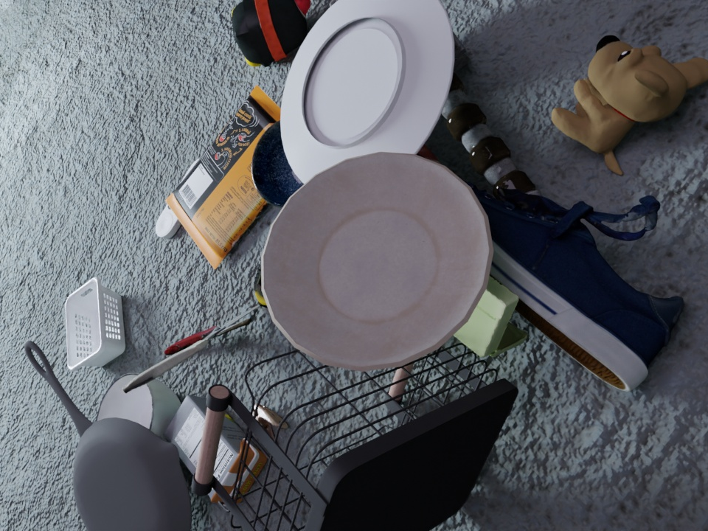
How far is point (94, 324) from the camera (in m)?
0.996
